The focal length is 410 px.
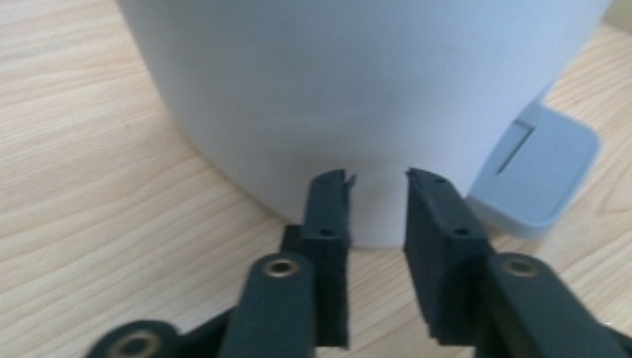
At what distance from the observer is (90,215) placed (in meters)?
0.18

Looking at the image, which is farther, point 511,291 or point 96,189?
point 96,189

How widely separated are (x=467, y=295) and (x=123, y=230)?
0.15 metres

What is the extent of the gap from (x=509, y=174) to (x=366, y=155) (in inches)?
2.99

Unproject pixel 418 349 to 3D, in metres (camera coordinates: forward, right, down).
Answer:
(0.147, 0.038, 0.063)

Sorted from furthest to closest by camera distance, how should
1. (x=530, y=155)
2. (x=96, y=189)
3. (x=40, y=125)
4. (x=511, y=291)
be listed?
(x=40, y=125), (x=96, y=189), (x=530, y=155), (x=511, y=291)

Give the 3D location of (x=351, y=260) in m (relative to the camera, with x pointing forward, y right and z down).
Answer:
(0.170, 0.015, 0.034)

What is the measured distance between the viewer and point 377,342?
14.9cm

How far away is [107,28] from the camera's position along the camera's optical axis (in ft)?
0.89

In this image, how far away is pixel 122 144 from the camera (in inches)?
8.25

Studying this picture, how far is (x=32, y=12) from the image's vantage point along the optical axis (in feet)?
0.93

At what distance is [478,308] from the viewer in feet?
0.25

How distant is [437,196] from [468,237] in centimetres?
1.6

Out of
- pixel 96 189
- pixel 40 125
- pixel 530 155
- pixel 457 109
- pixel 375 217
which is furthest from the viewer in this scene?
pixel 40 125

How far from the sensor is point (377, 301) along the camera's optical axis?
15.9 cm

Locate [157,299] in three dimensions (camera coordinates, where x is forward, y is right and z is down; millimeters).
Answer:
(161, -62, 47)

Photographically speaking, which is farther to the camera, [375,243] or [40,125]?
[40,125]

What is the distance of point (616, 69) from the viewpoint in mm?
247

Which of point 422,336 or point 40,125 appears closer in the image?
point 422,336

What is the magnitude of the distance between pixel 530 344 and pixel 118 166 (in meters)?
0.20

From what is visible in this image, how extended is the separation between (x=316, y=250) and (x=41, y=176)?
0.584 feet

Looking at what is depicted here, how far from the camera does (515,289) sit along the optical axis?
0.205 ft

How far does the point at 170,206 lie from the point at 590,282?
0.607ft
